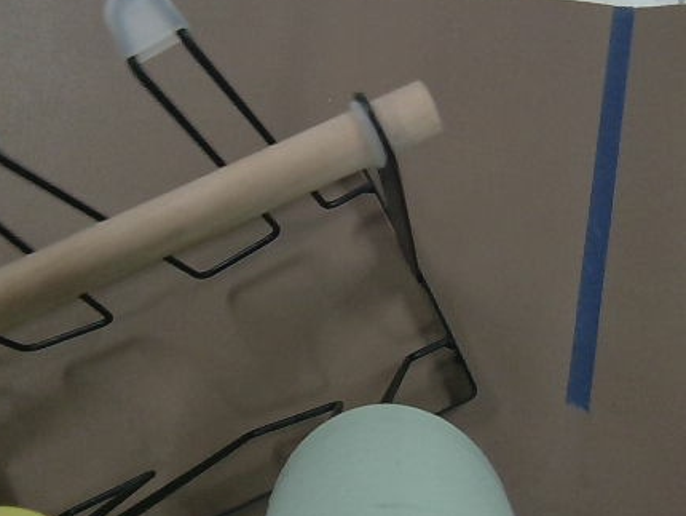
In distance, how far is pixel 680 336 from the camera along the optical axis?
330 mm

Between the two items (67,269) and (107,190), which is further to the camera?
(107,190)

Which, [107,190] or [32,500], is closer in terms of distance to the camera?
[32,500]

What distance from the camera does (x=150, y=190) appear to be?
1.212 feet

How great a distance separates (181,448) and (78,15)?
0.233 m

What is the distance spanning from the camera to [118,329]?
1.168ft

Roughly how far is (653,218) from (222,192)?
23.1cm

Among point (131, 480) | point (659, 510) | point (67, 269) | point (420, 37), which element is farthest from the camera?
point (420, 37)

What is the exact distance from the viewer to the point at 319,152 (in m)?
0.189

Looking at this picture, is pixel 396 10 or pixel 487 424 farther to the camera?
pixel 396 10

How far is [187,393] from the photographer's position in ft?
1.137

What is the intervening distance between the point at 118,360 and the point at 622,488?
0.767 ft

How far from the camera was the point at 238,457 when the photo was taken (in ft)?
1.111

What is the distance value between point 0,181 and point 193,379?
0.147 metres

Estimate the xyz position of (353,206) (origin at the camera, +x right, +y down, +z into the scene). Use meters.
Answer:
(0.005, -0.025, 0.357)

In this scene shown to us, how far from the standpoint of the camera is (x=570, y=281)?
13.38 inches

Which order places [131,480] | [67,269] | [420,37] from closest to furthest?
[67,269] < [131,480] < [420,37]

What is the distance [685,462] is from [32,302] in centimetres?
27.2

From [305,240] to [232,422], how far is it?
9.1 cm

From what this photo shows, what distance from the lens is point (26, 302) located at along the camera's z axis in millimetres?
186

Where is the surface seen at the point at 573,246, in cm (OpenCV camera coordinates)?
(10.6, -0.5, 34.3)

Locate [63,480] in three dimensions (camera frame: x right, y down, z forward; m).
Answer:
(-0.129, 0.102, 0.344)

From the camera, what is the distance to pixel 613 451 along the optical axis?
32.4 centimetres
